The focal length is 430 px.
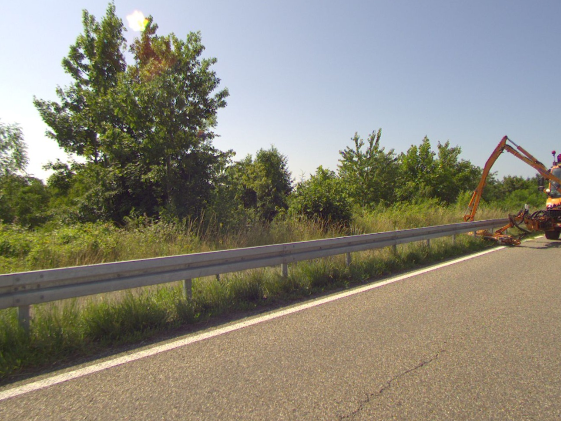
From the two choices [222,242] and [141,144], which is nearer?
[222,242]

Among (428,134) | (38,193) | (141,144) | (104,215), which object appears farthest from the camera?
(38,193)

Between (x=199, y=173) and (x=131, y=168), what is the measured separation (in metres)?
3.34

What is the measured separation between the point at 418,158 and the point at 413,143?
50.0 inches

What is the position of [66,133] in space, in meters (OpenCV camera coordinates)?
(-10.33, -3.58, 19.91)

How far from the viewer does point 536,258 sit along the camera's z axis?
1117 centimetres

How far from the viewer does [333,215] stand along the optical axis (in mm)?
15131

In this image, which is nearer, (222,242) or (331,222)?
(222,242)

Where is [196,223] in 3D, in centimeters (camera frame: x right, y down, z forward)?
(-226, 33, 1146)

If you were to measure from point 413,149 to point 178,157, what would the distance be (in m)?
22.9

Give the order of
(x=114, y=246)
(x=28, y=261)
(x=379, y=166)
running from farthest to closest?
(x=379, y=166)
(x=114, y=246)
(x=28, y=261)

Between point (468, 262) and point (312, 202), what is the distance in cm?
597

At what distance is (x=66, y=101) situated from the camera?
65.9 feet

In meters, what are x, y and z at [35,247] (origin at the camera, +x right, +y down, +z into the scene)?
(-4.70, 0.69, 7.92)

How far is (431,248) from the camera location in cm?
1103

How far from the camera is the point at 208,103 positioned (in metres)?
12.2

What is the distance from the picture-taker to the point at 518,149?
53.1 feet

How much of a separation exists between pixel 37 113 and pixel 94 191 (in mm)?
6111

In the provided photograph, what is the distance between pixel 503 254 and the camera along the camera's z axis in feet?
39.0

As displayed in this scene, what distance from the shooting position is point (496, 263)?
10.3 metres

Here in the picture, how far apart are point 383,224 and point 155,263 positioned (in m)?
11.8

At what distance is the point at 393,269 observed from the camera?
890 cm

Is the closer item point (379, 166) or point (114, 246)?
point (114, 246)
